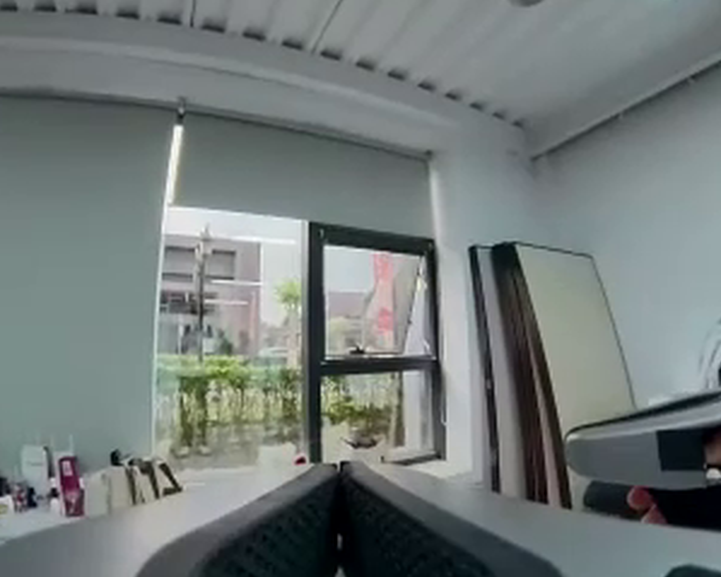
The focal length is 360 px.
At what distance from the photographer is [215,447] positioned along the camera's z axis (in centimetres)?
190.6

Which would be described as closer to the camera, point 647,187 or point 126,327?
point 126,327

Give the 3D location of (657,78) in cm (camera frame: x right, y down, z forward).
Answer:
(217.7, -151.0, 204.1)

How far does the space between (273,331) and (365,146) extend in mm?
1513

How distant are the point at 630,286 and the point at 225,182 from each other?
2949 mm

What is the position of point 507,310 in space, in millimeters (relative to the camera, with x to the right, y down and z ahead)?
(1004, 149, 2411)

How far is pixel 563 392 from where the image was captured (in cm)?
213.2

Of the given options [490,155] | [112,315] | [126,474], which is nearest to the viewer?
[126,474]

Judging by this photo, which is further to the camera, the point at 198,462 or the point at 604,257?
the point at 604,257

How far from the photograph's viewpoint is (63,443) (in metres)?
1.409

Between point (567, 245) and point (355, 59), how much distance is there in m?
2.255

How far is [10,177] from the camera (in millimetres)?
1451

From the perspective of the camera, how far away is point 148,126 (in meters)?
1.879

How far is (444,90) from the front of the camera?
2.600 metres

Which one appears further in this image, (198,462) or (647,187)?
(647,187)

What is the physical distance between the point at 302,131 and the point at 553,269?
6.741 ft

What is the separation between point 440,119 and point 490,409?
2114 mm

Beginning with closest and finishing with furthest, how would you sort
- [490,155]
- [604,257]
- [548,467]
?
[548,467] < [604,257] < [490,155]

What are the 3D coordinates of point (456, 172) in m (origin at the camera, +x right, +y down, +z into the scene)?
(0.745, -0.888, 2.700)

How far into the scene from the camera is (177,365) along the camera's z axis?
6.123 ft

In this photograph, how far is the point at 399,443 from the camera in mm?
2453

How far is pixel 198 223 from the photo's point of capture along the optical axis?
2.025 meters

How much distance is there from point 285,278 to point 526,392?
1.720 m
